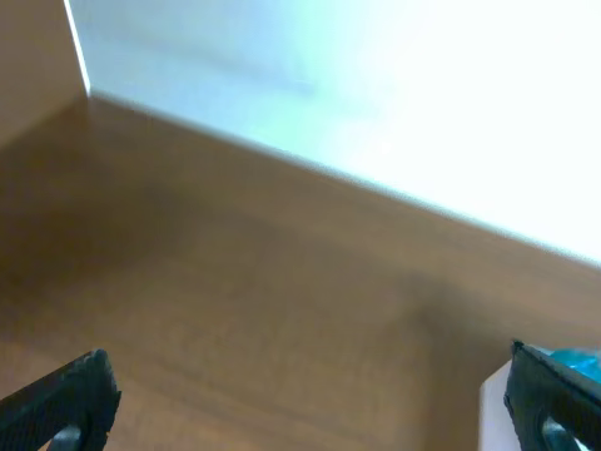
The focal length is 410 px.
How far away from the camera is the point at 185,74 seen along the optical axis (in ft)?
2.12

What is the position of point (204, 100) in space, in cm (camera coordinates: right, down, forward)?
(-15.7, -20.4, 67.2)

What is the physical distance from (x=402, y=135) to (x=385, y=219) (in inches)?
4.99

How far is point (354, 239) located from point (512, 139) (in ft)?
0.83

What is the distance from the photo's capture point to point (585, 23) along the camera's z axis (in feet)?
1.39

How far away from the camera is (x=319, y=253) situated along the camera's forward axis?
21.83 inches

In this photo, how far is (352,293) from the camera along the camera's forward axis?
51.6 centimetres

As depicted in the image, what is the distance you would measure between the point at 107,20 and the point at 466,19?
0.52 m

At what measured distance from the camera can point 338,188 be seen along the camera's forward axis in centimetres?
64.9

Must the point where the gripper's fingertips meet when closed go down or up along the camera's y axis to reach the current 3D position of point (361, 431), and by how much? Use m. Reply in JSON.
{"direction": "down", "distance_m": 0.173}

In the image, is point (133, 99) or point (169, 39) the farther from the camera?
point (133, 99)

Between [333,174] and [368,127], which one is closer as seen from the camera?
[368,127]

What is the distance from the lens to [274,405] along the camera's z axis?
1.351 ft

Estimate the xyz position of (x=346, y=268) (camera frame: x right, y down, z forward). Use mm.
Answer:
(61, 58, 542)

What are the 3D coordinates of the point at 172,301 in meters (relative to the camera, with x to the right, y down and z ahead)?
(-0.149, 0.088, 0.477)

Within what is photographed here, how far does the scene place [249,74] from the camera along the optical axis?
610mm

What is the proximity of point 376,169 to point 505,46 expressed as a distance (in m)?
0.25

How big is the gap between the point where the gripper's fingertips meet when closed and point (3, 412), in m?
0.06

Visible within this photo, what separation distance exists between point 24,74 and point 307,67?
42.1 cm

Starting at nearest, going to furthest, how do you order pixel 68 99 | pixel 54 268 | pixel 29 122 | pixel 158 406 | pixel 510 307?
1. pixel 158 406
2. pixel 54 268
3. pixel 510 307
4. pixel 29 122
5. pixel 68 99

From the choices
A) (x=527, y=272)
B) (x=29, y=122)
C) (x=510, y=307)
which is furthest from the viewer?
(x=29, y=122)

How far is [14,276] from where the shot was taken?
473 millimetres

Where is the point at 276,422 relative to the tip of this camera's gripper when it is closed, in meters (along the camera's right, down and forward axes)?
(-0.026, 0.161, 0.305)

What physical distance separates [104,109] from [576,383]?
0.78 metres

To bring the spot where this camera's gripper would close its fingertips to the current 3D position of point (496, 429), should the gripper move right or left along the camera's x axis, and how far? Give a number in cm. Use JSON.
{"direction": "right", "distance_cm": 18.9}

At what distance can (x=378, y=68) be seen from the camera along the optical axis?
536mm

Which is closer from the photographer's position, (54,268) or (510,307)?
(54,268)
